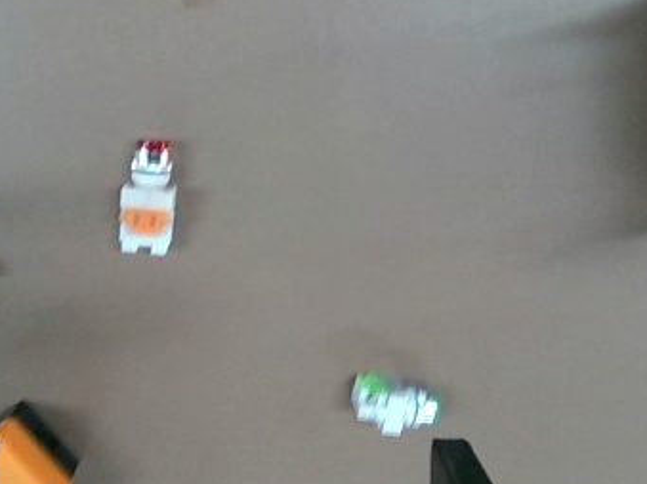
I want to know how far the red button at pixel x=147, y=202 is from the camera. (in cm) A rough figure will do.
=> 52 cm
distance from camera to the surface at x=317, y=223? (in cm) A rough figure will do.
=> 56 cm
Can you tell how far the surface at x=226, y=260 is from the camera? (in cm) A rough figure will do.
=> 56 cm
